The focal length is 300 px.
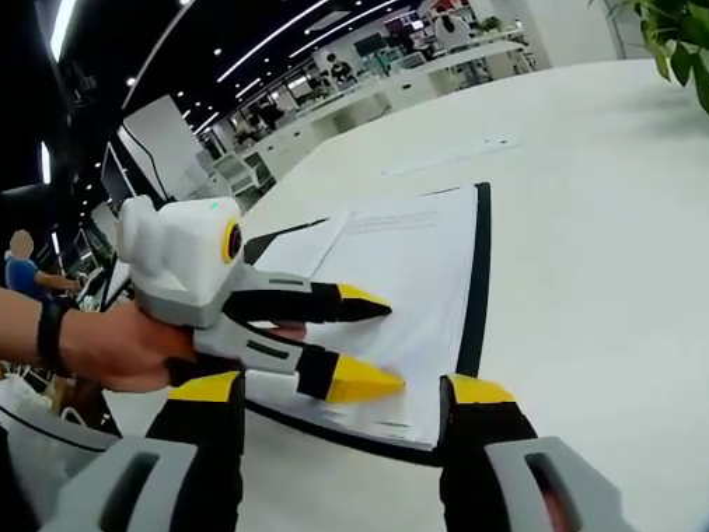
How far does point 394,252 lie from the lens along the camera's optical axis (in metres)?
0.312

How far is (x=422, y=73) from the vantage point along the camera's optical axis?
6.171 feet

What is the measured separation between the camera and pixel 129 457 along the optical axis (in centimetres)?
4.5

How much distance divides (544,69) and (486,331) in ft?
9.484

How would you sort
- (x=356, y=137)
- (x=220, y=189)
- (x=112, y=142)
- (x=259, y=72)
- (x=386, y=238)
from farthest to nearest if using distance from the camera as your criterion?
(x=259, y=72)
(x=220, y=189)
(x=356, y=137)
(x=112, y=142)
(x=386, y=238)

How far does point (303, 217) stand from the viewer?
557 millimetres

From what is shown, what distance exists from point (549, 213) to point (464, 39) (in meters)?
4.434

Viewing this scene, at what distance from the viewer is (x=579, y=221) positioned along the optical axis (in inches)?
8.61

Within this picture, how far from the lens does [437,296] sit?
0.774 feet

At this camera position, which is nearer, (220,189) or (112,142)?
(112,142)

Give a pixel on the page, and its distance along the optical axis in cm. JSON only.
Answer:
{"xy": [416, 259], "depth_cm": 28.5}

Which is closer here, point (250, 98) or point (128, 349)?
point (128, 349)

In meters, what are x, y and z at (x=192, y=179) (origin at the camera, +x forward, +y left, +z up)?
(3.924, 2.471, 1.310)

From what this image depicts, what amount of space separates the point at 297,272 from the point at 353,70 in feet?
18.362

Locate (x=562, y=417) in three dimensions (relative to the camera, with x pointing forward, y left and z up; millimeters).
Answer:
(123, -121, -89)

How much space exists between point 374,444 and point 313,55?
6.352 metres

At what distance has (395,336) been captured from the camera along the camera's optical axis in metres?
0.224

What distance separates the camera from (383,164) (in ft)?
1.901
